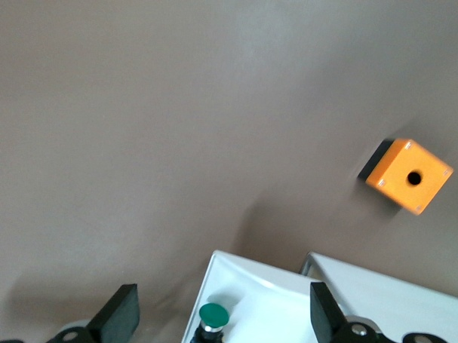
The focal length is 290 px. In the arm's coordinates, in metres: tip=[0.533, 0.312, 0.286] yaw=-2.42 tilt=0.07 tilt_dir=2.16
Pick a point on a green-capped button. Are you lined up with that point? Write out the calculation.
Green-capped button: pixel (213, 314)
Going straight down, the gripper lands at: (235, 187)
Offset right in the image ≈ -0.026 m
Offset up in the image ≈ -0.131 m
Image right, in the arm's axes = (cos(yaw), sin(yaw)) = (cos(-2.42), sin(-2.42)) = (-0.751, -0.661)
Image up, in the arm's axes = (-sin(yaw), cos(yaw)) = (0.661, -0.751)
Move = offset right × image right + offset up × image up = -0.026 × (-0.751, -0.661) + (-0.131) × (0.661, -0.751) = (-0.067, 0.116) m
Goal = tip + move = (0.533, 0.312) + (-0.067, 0.116) = (0.466, 0.428) m
Length of the move = √((-0.067)² + 0.116²) = 0.134 m
Lined up (within 0.02 m)? 0.134 ≥ 0.02, so no
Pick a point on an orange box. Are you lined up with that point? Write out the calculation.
Orange box: pixel (401, 169)
Going straight down, the gripper lands at: (235, 187)
Offset right in the image ≈ 0.218 m
Offset up in the image ≈ 0.032 m
Image right, in the arm's axes = (cos(yaw), sin(yaw)) = (cos(-2.42), sin(-2.42)) = (-0.751, -0.661)
Image up, in the arm's axes = (-sin(yaw), cos(yaw)) = (0.661, -0.751)
Move = offset right × image right + offset up × image up = 0.218 × (-0.751, -0.661) + 0.032 × (0.661, -0.751) = (-0.143, -0.168) m
Goal = tip + move = (0.533, 0.312) + (-0.143, -0.168) = (0.390, 0.144) m
Length of the move = √((-0.143)² + (-0.168)²) = 0.221 m
Lined up (within 0.02 m)? 0.221 ≥ 0.02, so no
